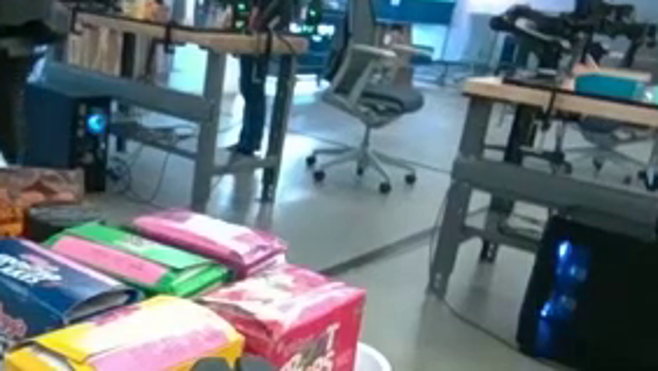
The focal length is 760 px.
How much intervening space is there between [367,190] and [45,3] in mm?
2978

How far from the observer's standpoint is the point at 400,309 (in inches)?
90.45

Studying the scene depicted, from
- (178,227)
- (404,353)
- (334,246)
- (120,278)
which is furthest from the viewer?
(334,246)

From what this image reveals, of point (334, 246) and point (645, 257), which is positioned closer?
point (645, 257)

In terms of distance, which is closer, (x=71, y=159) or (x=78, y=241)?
(x=78, y=241)

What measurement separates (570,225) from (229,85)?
4.407 ft

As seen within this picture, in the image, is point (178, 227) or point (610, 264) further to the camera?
point (610, 264)

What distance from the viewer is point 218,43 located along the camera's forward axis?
88.85 inches

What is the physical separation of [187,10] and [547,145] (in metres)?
1.28

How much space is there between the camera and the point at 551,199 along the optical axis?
2121 mm

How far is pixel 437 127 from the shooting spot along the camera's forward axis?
170.57 inches

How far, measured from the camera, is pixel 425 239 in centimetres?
297.3

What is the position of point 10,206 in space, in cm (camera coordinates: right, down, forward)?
(-17.7, 1.0, 40.0)

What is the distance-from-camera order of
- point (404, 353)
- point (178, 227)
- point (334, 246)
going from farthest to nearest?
point (334, 246)
point (404, 353)
point (178, 227)

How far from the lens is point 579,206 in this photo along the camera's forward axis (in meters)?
2.10

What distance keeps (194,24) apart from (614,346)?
1.58 meters

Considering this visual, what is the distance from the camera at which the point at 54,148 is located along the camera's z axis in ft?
8.64

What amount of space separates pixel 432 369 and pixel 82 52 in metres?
1.79

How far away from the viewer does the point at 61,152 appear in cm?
261.9

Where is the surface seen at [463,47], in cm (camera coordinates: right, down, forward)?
(65.5, -69.0, 418.6)

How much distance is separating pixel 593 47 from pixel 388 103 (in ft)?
4.76

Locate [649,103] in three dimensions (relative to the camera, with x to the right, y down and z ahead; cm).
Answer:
(63.0, -15.6, 170.3)

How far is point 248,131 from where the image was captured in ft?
9.42
